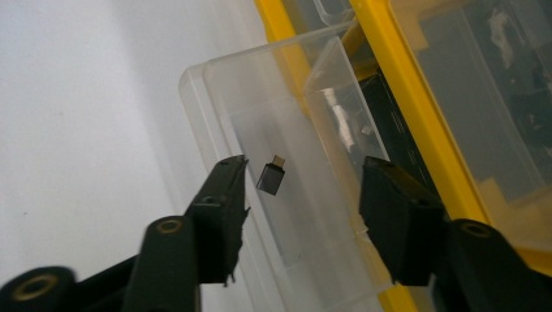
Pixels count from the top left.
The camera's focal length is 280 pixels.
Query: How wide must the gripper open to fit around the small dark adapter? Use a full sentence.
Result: A grasp on the small dark adapter requires a jaw opening of about 1.4 cm.
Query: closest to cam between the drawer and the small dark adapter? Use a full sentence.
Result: Between the small dark adapter and the drawer, the nearer to the camera turns out to be the small dark adapter.
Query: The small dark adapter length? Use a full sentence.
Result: Lengthwise, the small dark adapter comes in at around 2.6 cm.
